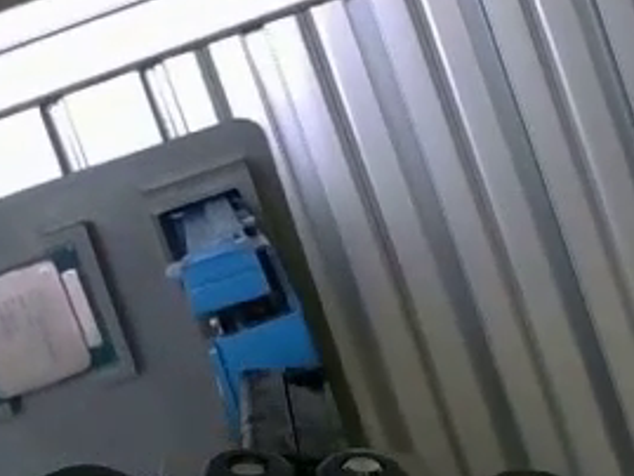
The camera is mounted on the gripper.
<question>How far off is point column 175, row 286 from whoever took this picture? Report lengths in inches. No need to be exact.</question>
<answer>14</answer>
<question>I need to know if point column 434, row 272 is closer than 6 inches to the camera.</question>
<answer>no</answer>
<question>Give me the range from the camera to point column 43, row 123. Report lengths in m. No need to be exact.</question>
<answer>0.34</answer>
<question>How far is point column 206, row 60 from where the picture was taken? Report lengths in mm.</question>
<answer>340</answer>
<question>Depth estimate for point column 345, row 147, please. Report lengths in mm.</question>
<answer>349</answer>
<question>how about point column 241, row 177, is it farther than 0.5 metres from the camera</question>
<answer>no</answer>
